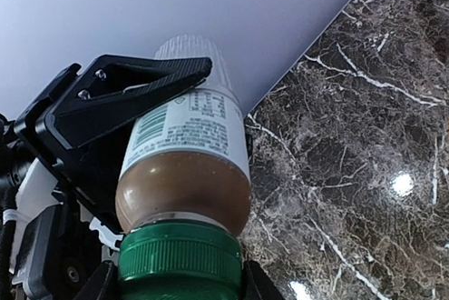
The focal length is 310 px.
> Sweeping a ruler's edge top-to-bottom across the picture, which object does it meet first, the white label near (x=200, y=121) or the green cap near (x=180, y=266)?
The white label
> In a nearest-first ordering of the white label near (x=200, y=121) and the green cap near (x=180, y=266) by distance from the camera, would placing the green cap near (x=180, y=266) first be correct or wrong?
Correct
